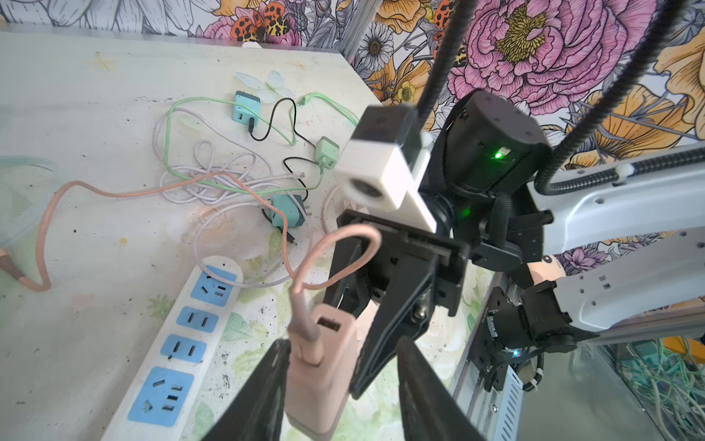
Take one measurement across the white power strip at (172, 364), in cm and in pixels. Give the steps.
Actual size ≈ 5.0 cm
Edges: (148, 352), (202, 380)
Apparent size = √((202 - 148)² + (380 - 352)²) = 61 px
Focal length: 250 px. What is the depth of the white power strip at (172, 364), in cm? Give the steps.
Depth = focal length · actual size / apparent size = 250 · 5.0 / 61 = 20.5 cm
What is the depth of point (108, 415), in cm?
20.2
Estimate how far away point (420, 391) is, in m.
0.068
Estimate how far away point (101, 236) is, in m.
0.257
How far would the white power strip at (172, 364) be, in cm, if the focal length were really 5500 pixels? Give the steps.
Depth = focal length · actual size / apparent size = 5500 · 5.0 / 61 = 450.8 cm
